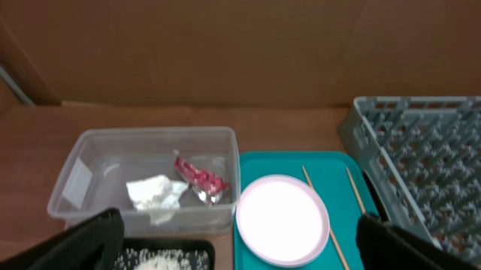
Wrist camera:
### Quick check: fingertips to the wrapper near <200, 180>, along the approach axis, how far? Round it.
14 inches more.

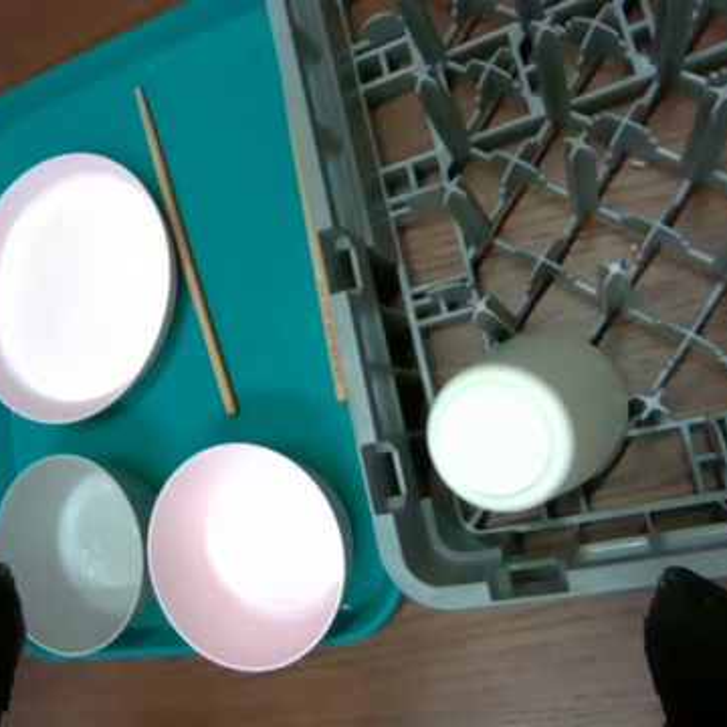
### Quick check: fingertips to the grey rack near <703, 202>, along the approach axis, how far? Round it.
10 inches more.

